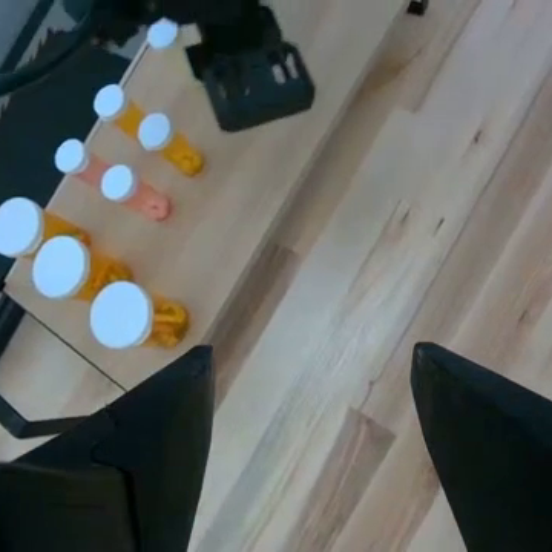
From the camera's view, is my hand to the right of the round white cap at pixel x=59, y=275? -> Yes.
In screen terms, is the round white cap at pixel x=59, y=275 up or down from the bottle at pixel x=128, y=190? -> Down.
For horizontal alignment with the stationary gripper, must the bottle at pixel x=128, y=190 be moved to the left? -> No.
